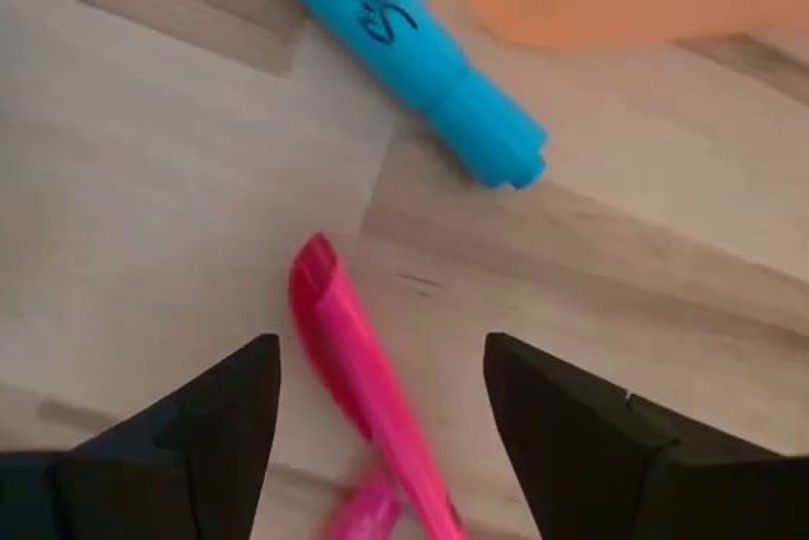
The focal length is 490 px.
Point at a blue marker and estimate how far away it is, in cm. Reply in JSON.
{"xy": [387, 29], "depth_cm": 10.0}
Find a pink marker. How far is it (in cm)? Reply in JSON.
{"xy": [343, 350], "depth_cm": 11.4}
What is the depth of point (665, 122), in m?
0.13
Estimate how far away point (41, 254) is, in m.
0.12
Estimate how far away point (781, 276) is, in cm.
13.7
